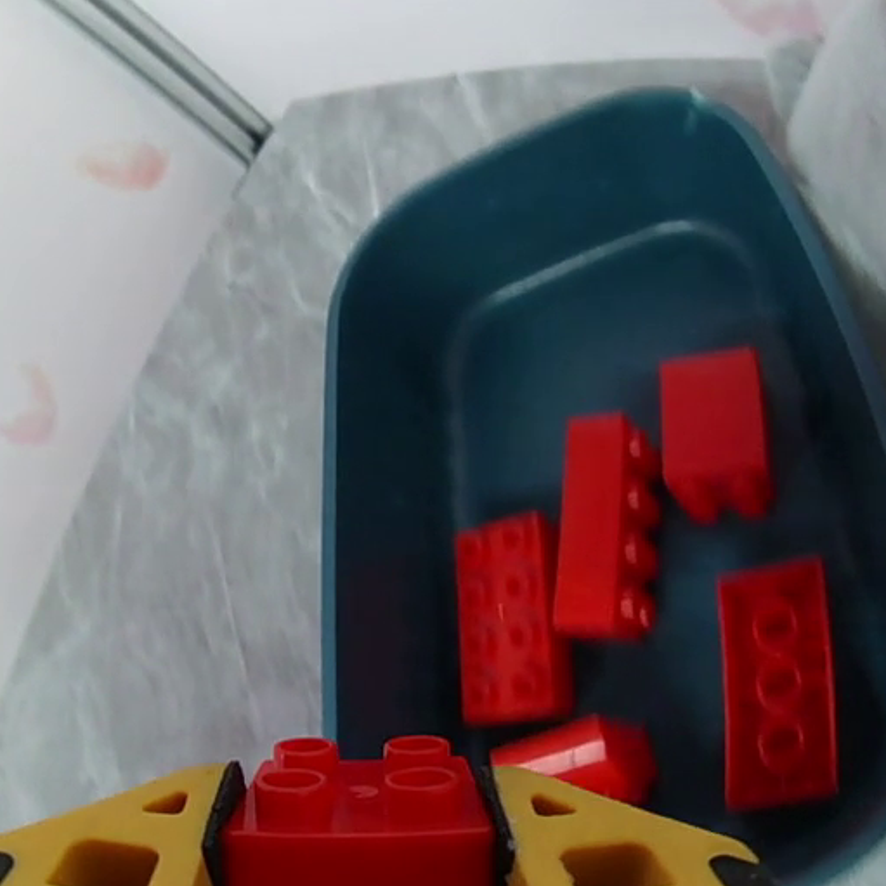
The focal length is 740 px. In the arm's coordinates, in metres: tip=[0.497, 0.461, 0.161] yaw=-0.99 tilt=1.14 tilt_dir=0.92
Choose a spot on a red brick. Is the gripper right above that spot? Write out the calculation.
Red brick: at (364, 822)
Spot straight below the gripper: (371, 799)
Gap right in the image: about 0.006 m
Gap up in the image: about -0.004 m
Image right, in the arm's axes = (cos(yaw), sin(yaw)) = (cos(-0.99), sin(-0.99)) = (0.549, -0.836)
Image up, in the arm's axes = (-sin(yaw), cos(yaw)) = (0.836, 0.549)
Move = gap right * image right + gap up * image up = 0.006 * (0.549, -0.836) + (-0.004) * (0.836, 0.549) = (0.000, -0.007) m
Target = tip + move = (0.497, 0.461) + (0.000, -0.007) = (0.497, 0.454) m
Distance to move = sqrt(0.000^2 + (-0.007)^2) = 0.007 m
Lined up (within 0.02 m)? 0.007 < 0.02, so yes
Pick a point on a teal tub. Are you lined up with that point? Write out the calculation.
Teal tub: at (338, 423)
Spot straight below the gripper: (371, 799)
Gap right in the image: about -0.065 m
Gap up in the image: about 0.125 m
Image right, in the arm's axes = (cos(yaw), sin(yaw)) = (cos(-0.99), sin(-0.99)) = (0.549, -0.836)
Image up, in the arm's axes = (-sin(yaw), cos(yaw)) = (0.836, 0.549)
Move = gap right * image right + gap up * image up = -0.065 * (0.549, -0.836) + 0.125 * (0.836, 0.549) = (0.069, 0.123) m
Target = tip + move = (0.497, 0.461) + (0.069, 0.123) = (0.566, 0.584) m
Distance to move = sqrt(0.069^2 + 0.123^2) = 0.141 m
Lined up (within 0.02 m)? 0.141 >= 0.02, so no
